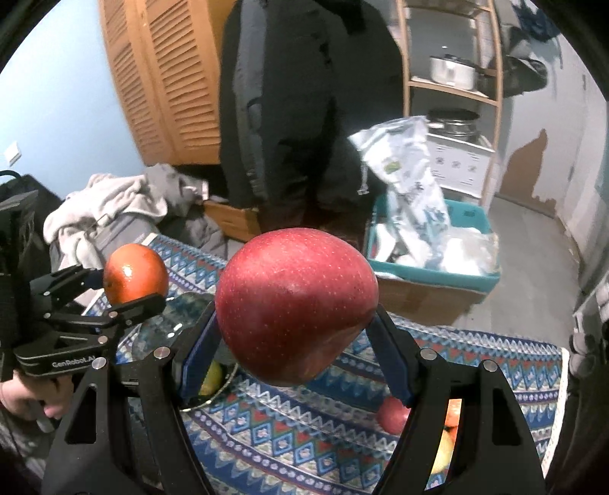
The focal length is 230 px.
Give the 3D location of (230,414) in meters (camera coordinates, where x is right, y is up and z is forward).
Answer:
(-0.100, -0.261, 0.288)

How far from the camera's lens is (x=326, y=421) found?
272 mm

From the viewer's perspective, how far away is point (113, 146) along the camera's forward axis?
874mm

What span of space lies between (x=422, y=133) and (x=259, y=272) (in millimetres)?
580

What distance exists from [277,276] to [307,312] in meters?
0.017

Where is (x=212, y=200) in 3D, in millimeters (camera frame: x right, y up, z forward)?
(-386, 216, 1040)

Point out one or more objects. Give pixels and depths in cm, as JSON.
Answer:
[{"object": "patterned cloth", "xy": [305, 427], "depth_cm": 26.7}, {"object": "big red apple", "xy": [297, 305], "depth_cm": 8.0}]

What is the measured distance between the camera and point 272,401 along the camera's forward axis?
0.289 m

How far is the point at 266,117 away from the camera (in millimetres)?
485

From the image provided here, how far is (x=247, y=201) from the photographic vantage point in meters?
0.726

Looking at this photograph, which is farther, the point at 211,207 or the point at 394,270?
the point at 211,207

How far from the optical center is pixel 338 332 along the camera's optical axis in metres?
0.086

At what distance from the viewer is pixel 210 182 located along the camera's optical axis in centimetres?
106.3

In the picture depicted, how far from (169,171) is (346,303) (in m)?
1.001

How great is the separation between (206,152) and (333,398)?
2.813 feet

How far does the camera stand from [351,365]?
329mm

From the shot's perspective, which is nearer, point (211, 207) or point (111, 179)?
point (111, 179)
